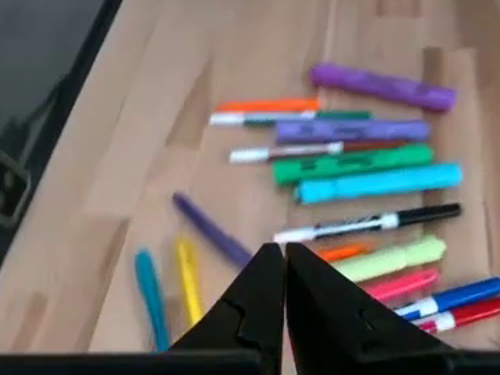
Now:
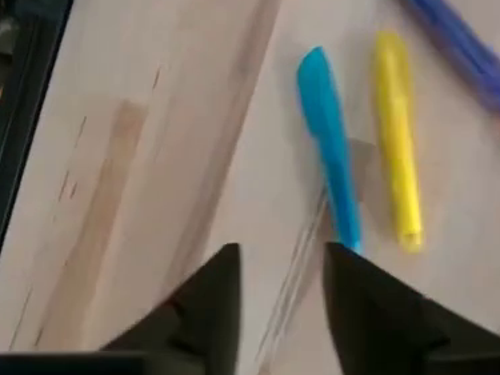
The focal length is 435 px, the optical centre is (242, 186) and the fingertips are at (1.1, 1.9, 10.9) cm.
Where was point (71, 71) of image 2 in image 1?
[7, 279]
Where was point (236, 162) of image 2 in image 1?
[100, 321]
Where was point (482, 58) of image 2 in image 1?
[228, 243]
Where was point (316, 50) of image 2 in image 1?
[144, 250]
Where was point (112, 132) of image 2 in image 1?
[26, 312]
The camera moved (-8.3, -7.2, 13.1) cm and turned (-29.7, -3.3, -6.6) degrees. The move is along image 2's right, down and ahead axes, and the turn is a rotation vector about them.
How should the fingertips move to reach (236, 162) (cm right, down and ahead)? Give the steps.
Match in image 1: (100, 321)
Lens distortion: small
Corrected for the turn = (100, 321) rotated by (29.7, 3.3, 6.6) degrees = (128, 75)
Parallax in x = 128 - 236 = -108 px
Pixels from centre = 128 - 242 = -114 px
Depth = (focal length × move right - pixels from centre × move ahead) / parallax = (435 × (-8.3) - (-114) × 13.1) / (-108) = (-3610.5 - (-1493.4)) / (-108) = -2117.1 / (-108) = 19.6 cm
Right of the camera = (x - centre x) × depth / focal length = (236 - 242) × 19.6 / 435 = -0.3 cm
Down from the camera = (y - centre y) × depth / focal length = (162 - 186) × 19.6 / 435 = -1.1 cm
Offset = (right, down, depth) - fingertips = (-0.3, -1.1, 19.6) - (1.1, 1.9, 10.9) = (-1.4, -3.0, 8.7) cm
Would closing now pinch that exact spot? no
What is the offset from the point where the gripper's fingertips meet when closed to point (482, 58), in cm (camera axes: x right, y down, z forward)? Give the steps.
Match in image 1: (228, 243)
Lens distortion: small
Corrected for the turn = (228, 243) rotated by (29.7, 3.3, 6.6) degrees = (260, 8)
Parallax in x = 260 - 482 = -222 px
Pixels from centre = 260 - 242 = 18 px
Depth = (focal length × move right - pixels from centre × move ahead) / parallax = (435 × (-8.3) - 18 × 13.1) / (-222) = (-3610.5 - 235.8) / (-222) = -3846.3 / (-222) = 17.3 cm
Right of the camera = (x - centre x) × depth / focal length = (482 - 242) × 17.3 / 435 = 9.5 cm
Down from the camera = (y - centre y) × depth / focal length = (58 - 186) × 17.3 / 435 = -5.1 cm
Offset = (right, down, depth) - fingertips = (9.5, -5.1, 17.3) - (1.1, 1.9, 10.9) = (8.4, -7.0, 6.4) cm
Would closing now pinch that exact spot? no
